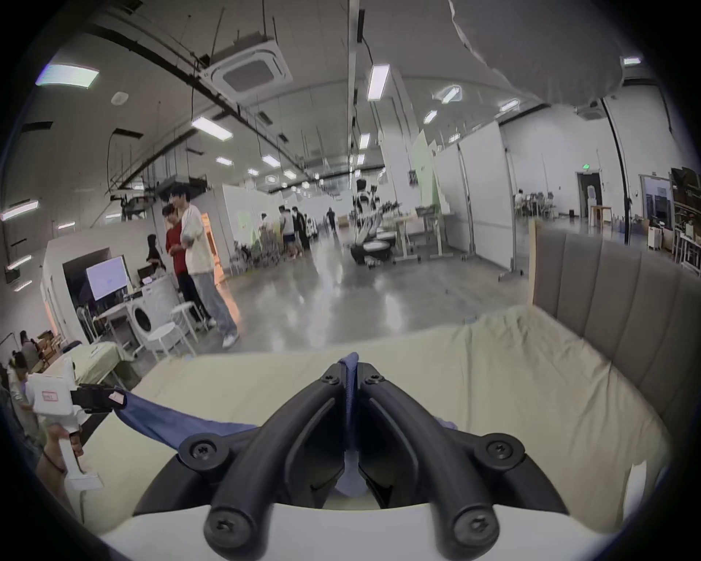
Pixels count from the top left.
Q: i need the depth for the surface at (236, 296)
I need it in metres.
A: around 3.745 metres
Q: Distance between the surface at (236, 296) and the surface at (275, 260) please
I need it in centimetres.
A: around 254.3 centimetres
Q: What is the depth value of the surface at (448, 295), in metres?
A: around 1.990 metres
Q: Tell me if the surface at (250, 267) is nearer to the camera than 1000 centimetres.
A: yep
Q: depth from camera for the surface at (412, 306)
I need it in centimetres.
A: around 197.9 centimetres
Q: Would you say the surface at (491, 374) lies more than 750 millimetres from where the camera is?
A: nope
